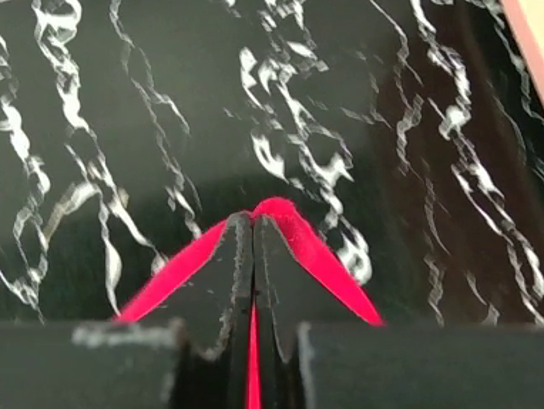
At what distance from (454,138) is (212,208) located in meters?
0.150

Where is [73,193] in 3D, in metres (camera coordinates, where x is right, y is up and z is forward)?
(-0.110, 0.006, 0.307)

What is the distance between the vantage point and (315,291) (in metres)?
0.095

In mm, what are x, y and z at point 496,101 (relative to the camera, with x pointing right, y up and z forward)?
(138, 63, 340)

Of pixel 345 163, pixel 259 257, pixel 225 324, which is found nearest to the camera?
pixel 225 324

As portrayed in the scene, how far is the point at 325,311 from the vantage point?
0.284ft

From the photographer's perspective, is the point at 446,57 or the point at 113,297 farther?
the point at 446,57

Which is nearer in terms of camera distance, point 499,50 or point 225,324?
point 225,324

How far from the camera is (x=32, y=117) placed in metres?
0.311

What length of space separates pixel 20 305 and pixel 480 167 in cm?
27.1

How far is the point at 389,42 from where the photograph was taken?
33.9 centimetres

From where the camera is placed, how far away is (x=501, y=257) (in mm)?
327

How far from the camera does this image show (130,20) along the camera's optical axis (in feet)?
1.063

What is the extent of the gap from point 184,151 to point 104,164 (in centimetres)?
4.5

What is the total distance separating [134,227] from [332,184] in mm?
114

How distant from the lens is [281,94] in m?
0.327

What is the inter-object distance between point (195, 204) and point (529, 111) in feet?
0.690

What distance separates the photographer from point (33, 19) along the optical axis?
12.52 inches

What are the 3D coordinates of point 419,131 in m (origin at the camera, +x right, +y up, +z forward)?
(0.088, 0.044, 0.332)

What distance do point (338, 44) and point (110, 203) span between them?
0.164m

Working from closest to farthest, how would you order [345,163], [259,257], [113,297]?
[259,257] → [113,297] → [345,163]

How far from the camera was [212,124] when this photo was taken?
0.320 metres
